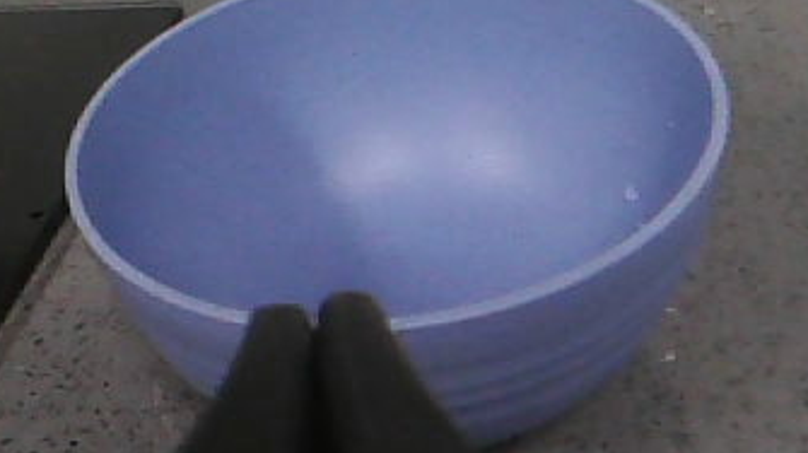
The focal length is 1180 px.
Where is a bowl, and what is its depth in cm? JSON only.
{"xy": [476, 140], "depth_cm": 33.3}
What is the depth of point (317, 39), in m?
0.336
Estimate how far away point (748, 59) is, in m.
0.393
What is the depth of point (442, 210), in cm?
32.9
